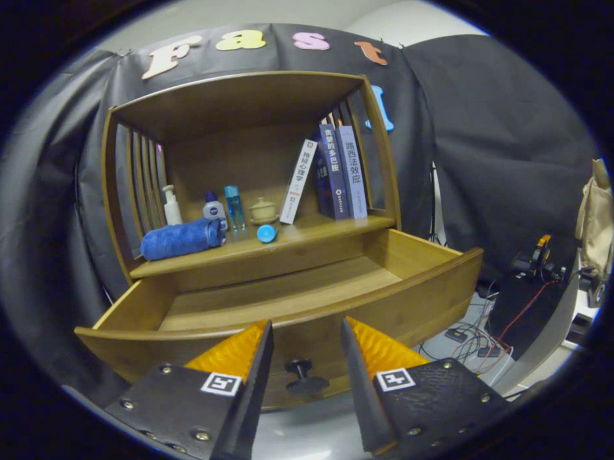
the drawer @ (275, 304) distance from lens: 14.2 in
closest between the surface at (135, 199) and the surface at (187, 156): the surface at (135, 199)
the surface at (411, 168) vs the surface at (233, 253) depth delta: 23.6 in
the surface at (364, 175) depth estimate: 19.0 in
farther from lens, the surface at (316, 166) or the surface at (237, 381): the surface at (316, 166)
